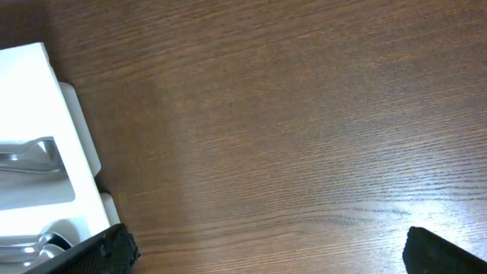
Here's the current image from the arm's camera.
**Question:** Work out how far the utensil at 31,157 is from the camera's viewpoint. Give it in centimetres. Number only.
**Answer:** 26

**Question:** Is the utensil at 31,157 positioned to the left or right of the gripper in this frame?
**Answer:** left

